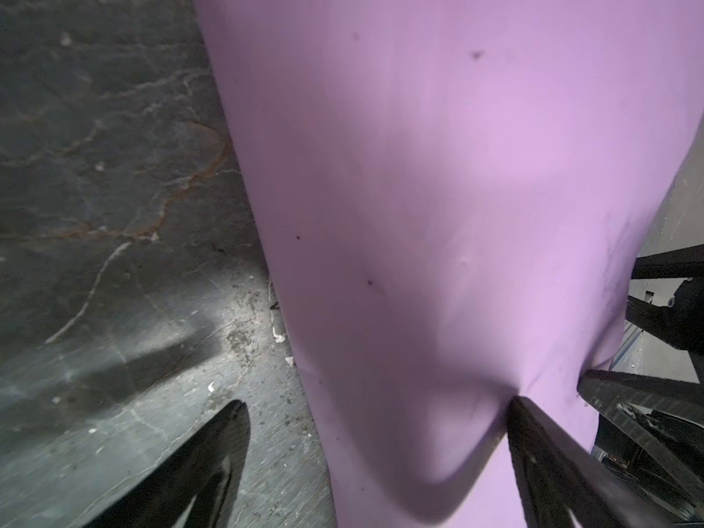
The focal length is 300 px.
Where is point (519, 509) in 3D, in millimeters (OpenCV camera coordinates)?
(71, 97, 123)

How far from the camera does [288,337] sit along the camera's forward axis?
12.7 centimetres

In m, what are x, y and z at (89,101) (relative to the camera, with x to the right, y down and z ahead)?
(-0.068, -0.040, 0.081)

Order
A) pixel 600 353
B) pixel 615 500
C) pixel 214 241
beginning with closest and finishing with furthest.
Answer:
pixel 615 500 → pixel 214 241 → pixel 600 353

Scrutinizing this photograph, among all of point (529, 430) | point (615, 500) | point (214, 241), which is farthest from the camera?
point (214, 241)

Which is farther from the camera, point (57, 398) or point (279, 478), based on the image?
point (279, 478)

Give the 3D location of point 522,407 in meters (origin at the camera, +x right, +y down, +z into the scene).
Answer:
(0.050, 0.039, 0.083)

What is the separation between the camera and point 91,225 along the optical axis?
0.09 meters

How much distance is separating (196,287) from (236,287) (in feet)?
0.04

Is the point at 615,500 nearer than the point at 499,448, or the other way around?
the point at 615,500

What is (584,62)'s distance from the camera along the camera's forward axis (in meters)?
0.04

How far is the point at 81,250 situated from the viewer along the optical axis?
0.293 ft

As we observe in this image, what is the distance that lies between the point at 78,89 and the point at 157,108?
16mm

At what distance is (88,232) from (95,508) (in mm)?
88

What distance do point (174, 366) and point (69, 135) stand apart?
0.234ft

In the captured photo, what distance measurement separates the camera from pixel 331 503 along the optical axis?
17.5 centimetres

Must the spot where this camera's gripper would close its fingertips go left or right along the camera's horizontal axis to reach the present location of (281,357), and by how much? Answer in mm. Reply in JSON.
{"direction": "left", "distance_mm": 38}

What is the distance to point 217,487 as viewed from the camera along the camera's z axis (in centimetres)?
8.8

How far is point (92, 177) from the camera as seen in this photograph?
0.09 metres

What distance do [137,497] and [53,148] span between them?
0.08 metres

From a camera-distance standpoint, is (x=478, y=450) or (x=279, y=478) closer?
(x=478, y=450)

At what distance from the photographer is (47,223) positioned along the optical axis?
0.277 feet

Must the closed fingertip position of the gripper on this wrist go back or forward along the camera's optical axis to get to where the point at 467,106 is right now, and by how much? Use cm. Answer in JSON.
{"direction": "back", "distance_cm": 5.3}

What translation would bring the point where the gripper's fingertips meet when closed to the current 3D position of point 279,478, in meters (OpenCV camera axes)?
(-0.042, 0.049, 0.054)

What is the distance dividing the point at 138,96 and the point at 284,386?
0.11 metres

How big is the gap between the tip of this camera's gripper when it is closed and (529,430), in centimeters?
4.5

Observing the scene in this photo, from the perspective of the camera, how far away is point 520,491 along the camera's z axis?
0.279 feet
